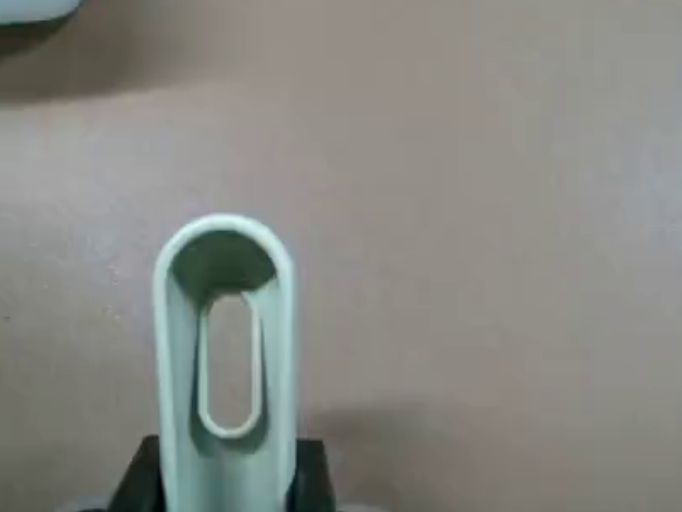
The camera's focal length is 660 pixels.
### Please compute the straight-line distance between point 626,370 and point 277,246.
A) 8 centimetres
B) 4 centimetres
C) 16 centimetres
C) 16 centimetres

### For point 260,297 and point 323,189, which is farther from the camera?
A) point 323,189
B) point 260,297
A) point 323,189

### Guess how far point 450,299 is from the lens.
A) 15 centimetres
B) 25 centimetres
B) 25 centimetres

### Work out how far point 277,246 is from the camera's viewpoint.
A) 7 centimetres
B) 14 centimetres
B) 14 centimetres

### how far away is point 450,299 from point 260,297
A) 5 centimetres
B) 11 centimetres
B) 11 centimetres

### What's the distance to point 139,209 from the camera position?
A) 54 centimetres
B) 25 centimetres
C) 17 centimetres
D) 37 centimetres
B) 25 centimetres

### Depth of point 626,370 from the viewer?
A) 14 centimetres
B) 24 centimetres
B) 24 centimetres

